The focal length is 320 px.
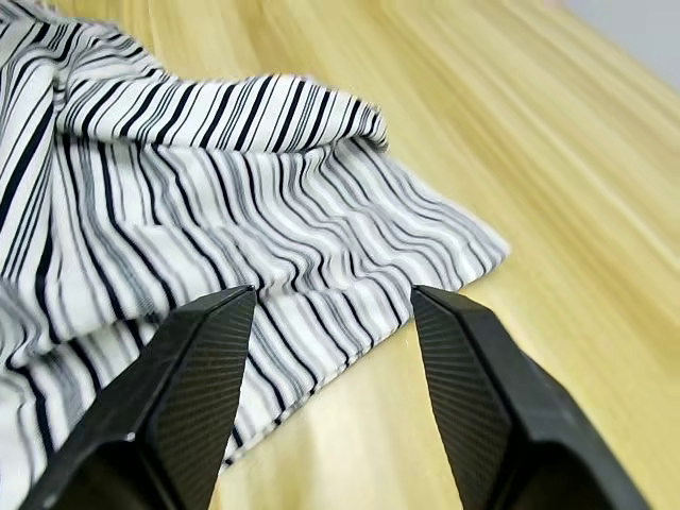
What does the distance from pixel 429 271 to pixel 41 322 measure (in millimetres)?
182

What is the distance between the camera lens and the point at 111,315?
130 mm

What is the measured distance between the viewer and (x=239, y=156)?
193 mm

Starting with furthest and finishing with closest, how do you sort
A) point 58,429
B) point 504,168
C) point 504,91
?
point 504,91, point 504,168, point 58,429

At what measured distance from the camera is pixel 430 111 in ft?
1.002

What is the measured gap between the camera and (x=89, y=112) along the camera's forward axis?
7.35 inches

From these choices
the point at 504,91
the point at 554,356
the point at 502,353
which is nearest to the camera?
the point at 502,353

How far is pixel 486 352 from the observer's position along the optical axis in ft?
0.198

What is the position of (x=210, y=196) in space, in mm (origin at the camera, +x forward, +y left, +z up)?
(179, 71, 43)

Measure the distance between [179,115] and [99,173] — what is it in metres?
0.059

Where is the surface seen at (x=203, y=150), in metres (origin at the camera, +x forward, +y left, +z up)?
(0.191, 0.079, 0.073)

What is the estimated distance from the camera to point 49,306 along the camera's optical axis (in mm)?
124

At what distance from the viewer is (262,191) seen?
0.636ft

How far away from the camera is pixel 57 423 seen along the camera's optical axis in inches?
4.37

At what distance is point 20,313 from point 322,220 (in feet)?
0.471

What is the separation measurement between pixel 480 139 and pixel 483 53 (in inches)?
8.48

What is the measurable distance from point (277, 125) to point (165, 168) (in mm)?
74

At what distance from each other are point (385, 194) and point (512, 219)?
3.88 inches

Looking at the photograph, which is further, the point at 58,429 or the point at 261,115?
the point at 261,115

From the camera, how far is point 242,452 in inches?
4.97

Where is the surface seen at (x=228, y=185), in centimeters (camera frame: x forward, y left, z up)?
(18.5, 6.2, 5.1)

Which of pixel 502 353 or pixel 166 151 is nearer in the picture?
pixel 502 353

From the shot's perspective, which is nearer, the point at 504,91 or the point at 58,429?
the point at 58,429
